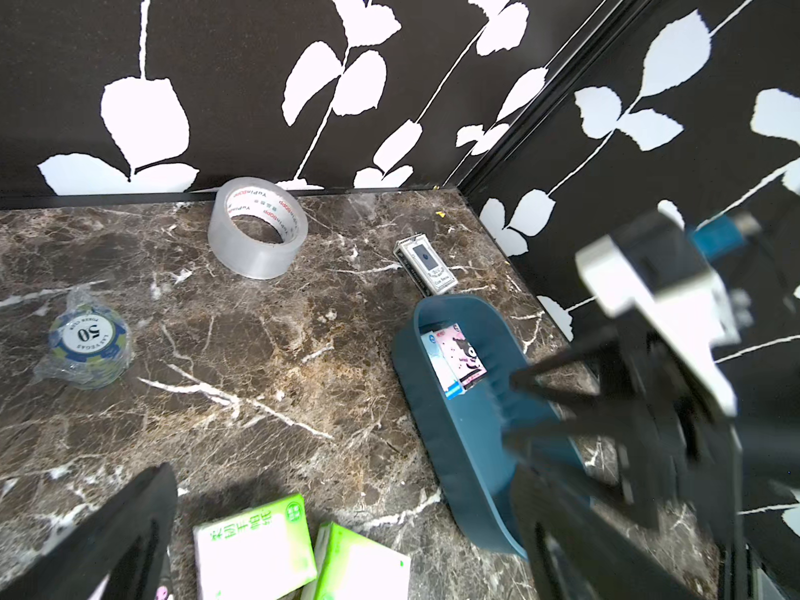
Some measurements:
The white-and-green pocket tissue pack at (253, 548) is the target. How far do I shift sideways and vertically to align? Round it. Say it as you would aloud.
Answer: six centimetres to the left and fifteen centimetres down
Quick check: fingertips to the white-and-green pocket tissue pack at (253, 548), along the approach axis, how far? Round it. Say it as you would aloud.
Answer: six centimetres
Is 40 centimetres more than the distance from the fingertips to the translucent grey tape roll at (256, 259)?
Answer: yes
